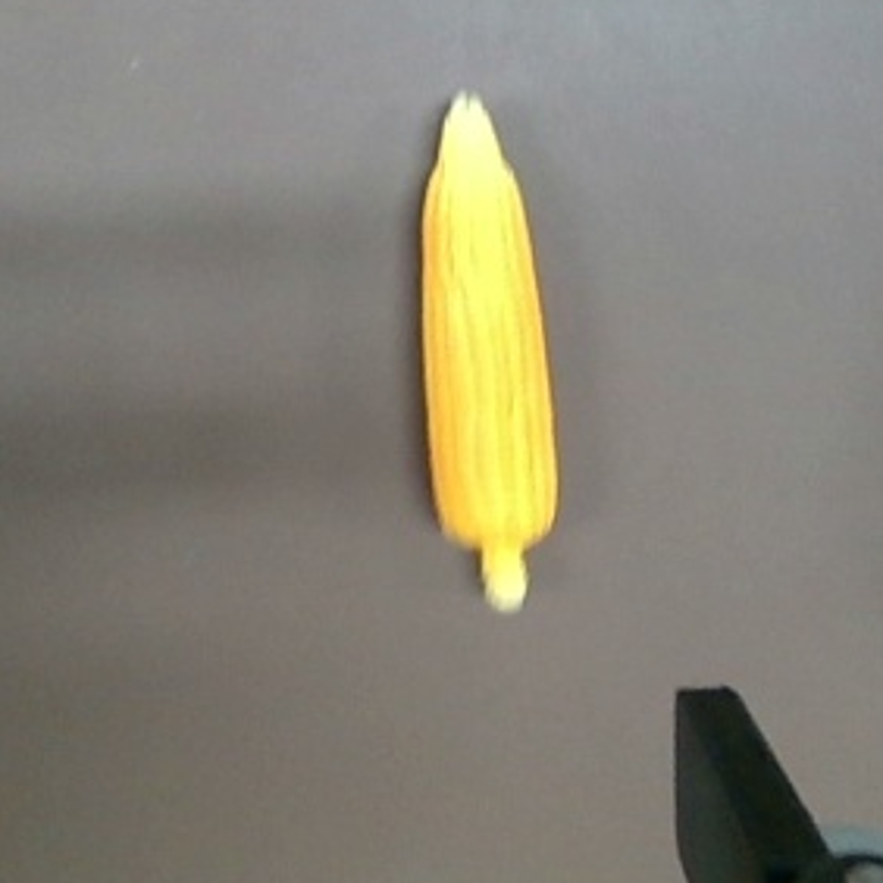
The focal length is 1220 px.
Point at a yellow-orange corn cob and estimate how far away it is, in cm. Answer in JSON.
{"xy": [480, 299], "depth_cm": 47.6}
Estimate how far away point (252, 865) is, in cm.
54.6
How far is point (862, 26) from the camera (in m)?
0.49
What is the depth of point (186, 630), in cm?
53.0
